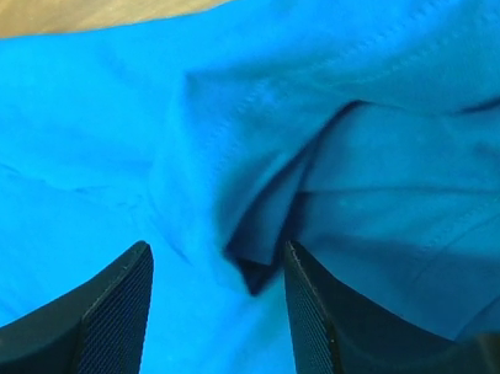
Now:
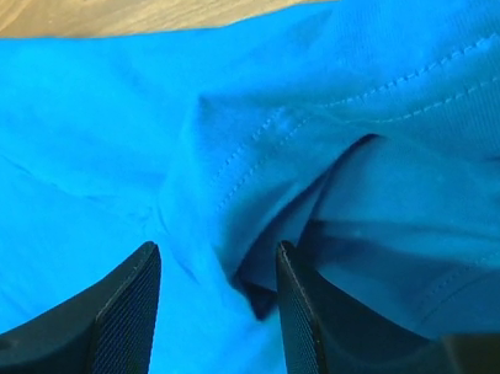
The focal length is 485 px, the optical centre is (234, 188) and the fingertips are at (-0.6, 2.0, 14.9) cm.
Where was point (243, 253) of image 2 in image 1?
[233, 227]
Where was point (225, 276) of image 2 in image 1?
[217, 253]
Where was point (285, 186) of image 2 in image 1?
[271, 155]
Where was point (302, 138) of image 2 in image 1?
[287, 109]
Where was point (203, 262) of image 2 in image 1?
[195, 242]
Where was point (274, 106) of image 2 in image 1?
[258, 78]
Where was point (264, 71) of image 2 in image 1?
[248, 45]
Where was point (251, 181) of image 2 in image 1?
[239, 152]
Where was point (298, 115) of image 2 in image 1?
[282, 86]
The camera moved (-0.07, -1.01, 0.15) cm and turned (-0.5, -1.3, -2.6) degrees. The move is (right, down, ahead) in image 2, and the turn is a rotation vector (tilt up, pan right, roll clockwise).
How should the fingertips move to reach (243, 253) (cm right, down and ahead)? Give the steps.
Match in image 1: (233, 227)
Lens distortion: small
Without the rotation = (233, 227) rotated by (0.5, 1.3, 2.6) degrees = (242, 223)
Shift in y = 223 - 253 = -30 px
Pixels from centre = 223 - 188 = 35 px
Depth = (focal length * move down - pixels from centre * move ahead) / shift = (485 * (-1.01) - 35 * 0.15) / (-30) = (-489.85 - 5.25) / (-30) = -495.1 / (-30) = 16.5 cm
Right of the camera = (x - centre x) * depth / focal length = (243 - 234) * 16.5 / 485 = 0.3 cm
Down from the camera = (y - centre y) * depth / focal length = (253 - 188) * 16.5 / 485 = 2.2 cm
From the fingertips = (right, down, depth) - fingertips = (0.3, 2.2, 16.5) - (-0.6, 2.0, 14.9) = (0.9, 0.2, 1.6) cm
Between the fingers? maybe
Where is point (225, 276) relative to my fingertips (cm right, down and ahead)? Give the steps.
Match in image 1: (217, 253)
Lens distortion: small
Without the rotation = (217, 253) rotated by (0.5, 1.3, 2.6) degrees = (225, 248)
Shift in y = 248 - 276 = -28 px
Pixels from centre = 248 - 188 = 60 px
Depth = (focal length * move down - pixels from centre * move ahead) / shift = (485 * (-1.01) - 60 * 0.15) / (-28) = (-489.85 - 9) / (-28) = -498.85 / (-28) = 17.8 cm
Right of the camera = (x - centre x) * depth / focal length = (225 - 234) * 17.8 / 485 = -0.3 cm
Down from the camera = (y - centre y) * depth / focal length = (276 - 188) * 17.8 / 485 = 3.2 cm
From the fingertips = (right, down, depth) - fingertips = (-0.3, 3.2, 17.8) - (-0.6, 2.0, 14.9) = (0.3, 1.2, 2.9) cm
Between the fingers? no
